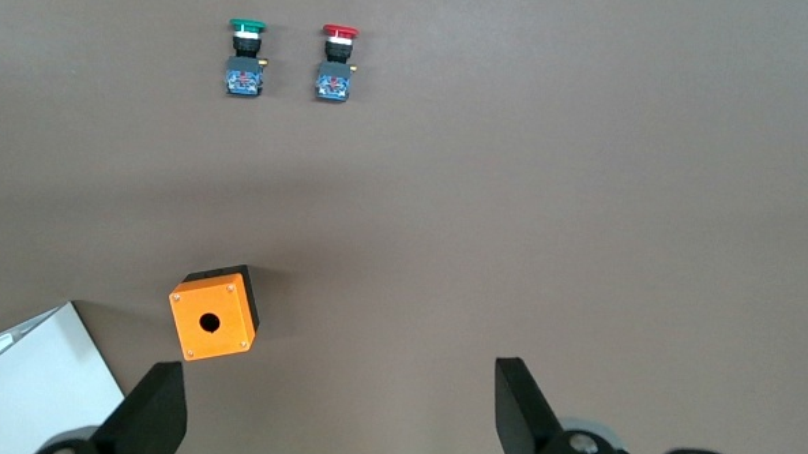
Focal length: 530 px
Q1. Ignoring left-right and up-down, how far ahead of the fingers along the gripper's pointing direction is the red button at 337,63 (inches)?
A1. About 16.4 inches, forward only.

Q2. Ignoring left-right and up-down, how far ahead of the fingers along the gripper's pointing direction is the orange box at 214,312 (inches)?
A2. About 15.4 inches, forward only.

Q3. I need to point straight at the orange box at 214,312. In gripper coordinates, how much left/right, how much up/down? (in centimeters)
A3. It's 15.8 centimeters to the left and 13.2 centimeters down.

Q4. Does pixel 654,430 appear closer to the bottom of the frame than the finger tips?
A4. Yep.

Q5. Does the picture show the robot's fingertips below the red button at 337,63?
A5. Yep.

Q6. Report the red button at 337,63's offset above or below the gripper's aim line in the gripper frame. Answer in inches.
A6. For the arm to point straight at the red button at 337,63, its up/down shift in the end effector's frame is 5.2 inches up.

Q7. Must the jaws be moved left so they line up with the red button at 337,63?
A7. yep

